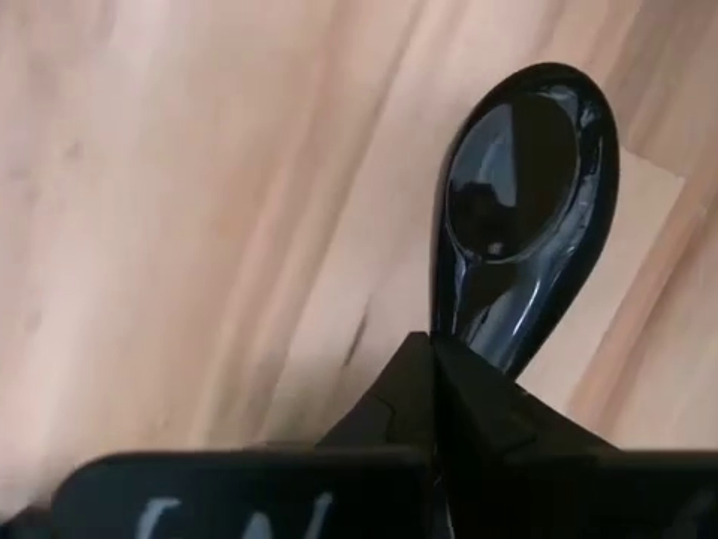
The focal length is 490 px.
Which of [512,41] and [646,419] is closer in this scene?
[512,41]

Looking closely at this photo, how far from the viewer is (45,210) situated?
161mm

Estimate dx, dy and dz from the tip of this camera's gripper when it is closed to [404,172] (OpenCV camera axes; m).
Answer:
(-0.002, -0.053, 0.054)

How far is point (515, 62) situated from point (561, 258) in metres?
0.083

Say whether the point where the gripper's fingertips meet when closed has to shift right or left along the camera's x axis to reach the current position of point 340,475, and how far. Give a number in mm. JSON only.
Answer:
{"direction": "left", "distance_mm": 19}

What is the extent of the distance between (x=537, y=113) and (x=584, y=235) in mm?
29

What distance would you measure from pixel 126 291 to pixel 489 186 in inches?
5.02

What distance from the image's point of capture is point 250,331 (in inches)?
6.86

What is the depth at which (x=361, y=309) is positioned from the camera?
17.5 centimetres

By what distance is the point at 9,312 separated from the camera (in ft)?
0.551

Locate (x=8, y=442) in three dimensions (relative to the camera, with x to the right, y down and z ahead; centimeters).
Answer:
(-12.6, 6.2, 18.0)

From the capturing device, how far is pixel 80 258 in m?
0.165

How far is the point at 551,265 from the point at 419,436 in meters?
0.058

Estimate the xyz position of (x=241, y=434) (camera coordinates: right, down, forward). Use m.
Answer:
(-0.044, 0.062, 0.185)

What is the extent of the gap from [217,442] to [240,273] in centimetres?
6.7

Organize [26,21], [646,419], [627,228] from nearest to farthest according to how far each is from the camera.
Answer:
[26,21]
[627,228]
[646,419]

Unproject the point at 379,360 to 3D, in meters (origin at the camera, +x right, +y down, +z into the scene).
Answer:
(0.008, 0.034, 0.180)

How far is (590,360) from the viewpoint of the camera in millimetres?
184

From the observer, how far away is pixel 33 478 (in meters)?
0.185

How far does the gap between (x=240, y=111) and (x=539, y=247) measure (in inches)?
4.06

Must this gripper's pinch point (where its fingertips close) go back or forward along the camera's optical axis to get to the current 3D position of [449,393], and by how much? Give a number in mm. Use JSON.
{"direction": "back", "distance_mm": 29}

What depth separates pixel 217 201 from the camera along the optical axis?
6.38 inches

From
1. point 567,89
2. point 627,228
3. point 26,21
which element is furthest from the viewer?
point 627,228

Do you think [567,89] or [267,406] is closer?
[567,89]

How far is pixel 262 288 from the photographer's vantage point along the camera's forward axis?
171mm

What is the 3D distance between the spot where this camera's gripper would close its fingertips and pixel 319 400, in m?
0.086
